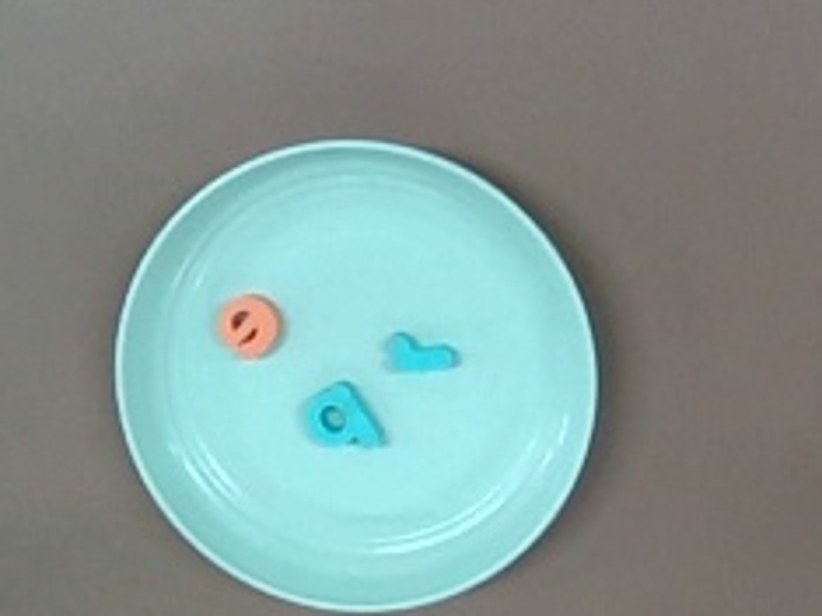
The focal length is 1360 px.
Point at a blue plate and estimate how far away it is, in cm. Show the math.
Location: (372, 463)
Edge pixels: (117, 378), (596, 378)
Size in pixels = 596 − 117 = 479 px
Actual size ≈ 19.9 cm
Depth = focal length × actual size / size in pixels = 1360 × 19.9 / 479 = 56.5 cm
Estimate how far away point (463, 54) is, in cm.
56.2
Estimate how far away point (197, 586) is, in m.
0.598
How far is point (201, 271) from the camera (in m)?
0.567
